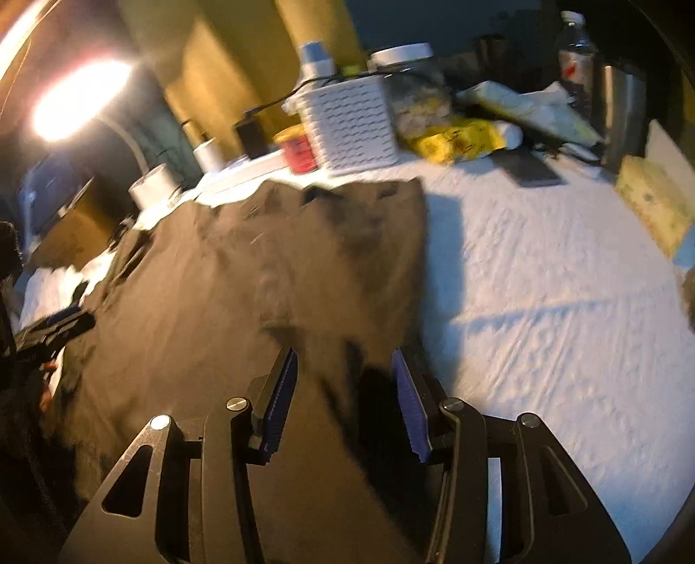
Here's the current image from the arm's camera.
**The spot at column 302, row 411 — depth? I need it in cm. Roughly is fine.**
~14 centimetres

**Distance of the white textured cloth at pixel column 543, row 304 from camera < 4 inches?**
no

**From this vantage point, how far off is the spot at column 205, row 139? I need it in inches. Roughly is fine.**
~14 inches

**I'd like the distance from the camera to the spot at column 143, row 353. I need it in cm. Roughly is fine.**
~20 centimetres

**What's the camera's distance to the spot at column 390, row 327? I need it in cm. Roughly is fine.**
~15 centimetres

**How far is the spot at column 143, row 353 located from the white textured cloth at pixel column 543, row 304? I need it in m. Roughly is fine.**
~0.33 metres

